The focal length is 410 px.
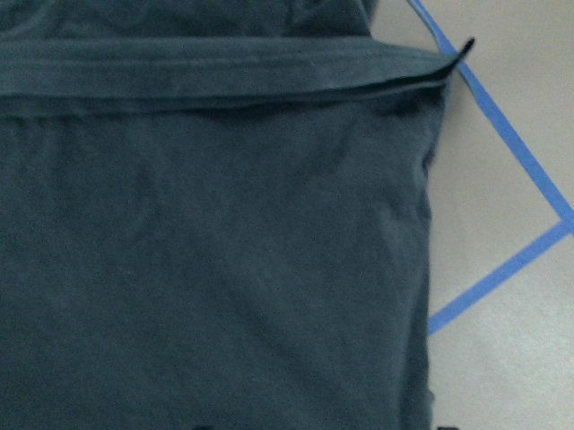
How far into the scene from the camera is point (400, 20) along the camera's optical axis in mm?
275

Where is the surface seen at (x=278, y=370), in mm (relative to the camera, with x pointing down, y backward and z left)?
(102, -269, 6)

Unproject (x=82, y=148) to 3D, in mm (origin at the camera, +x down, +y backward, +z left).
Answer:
(-43, -275, 136)

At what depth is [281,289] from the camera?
10.52 inches

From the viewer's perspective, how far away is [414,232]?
10.48 inches

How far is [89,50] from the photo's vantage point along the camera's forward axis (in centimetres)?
26.7

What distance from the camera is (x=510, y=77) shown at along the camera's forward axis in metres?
0.273

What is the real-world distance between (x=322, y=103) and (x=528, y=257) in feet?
0.557

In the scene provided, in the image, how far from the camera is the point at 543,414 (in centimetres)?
27.5

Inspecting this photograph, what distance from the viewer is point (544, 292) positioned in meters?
0.274

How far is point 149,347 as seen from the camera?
0.273 metres

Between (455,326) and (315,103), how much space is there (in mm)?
174

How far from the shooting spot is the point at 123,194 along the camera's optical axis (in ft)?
0.900

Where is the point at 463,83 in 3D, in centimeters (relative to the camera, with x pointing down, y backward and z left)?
(-8.6, -27.4, -11.6)

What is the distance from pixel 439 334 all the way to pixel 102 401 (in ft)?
0.744

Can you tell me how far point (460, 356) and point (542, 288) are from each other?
0.070 m

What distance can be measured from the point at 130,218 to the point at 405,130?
188 mm

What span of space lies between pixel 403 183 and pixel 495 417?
0.169 m
